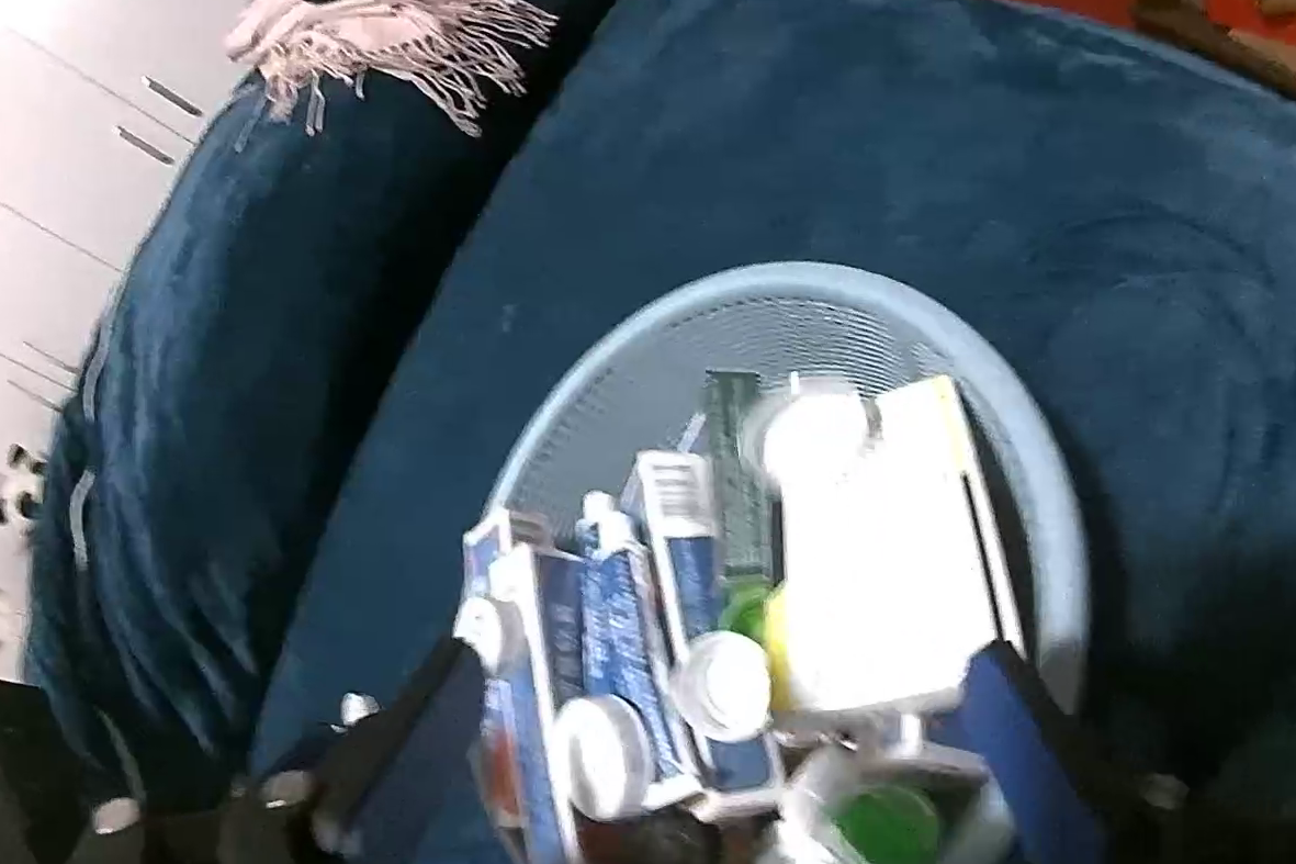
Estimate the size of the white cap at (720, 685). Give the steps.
True size ≈ 3.0 cm
Endpoints: (720, 631), (720, 740)
Size in the image = 740 - 631 = 109 px
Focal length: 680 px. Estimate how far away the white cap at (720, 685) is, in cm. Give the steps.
Depth = focal length · true size / size in the image = 680 · 3.0 / 109 = 18.7 cm
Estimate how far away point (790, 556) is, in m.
0.190
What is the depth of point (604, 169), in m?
0.497
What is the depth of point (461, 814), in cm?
36.0
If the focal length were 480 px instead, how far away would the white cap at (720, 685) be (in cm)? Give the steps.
Depth = focal length · true size / size in the image = 480 · 3.0 / 109 = 13.2 cm
